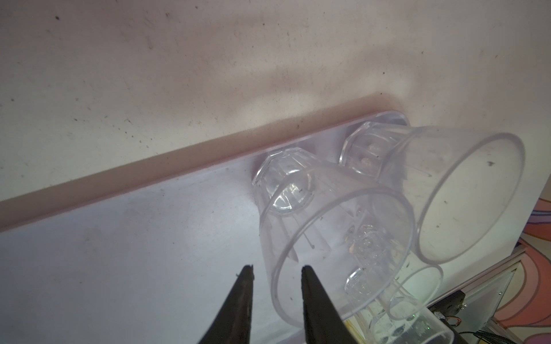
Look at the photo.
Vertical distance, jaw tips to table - 3 inches
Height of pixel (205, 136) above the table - 0 inches
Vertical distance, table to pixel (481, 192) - 3 inches
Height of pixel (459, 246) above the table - 3 inches
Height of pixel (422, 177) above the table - 3 inches
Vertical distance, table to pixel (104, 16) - 0 inches
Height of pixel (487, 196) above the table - 3 inches
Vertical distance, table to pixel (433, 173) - 3 inches
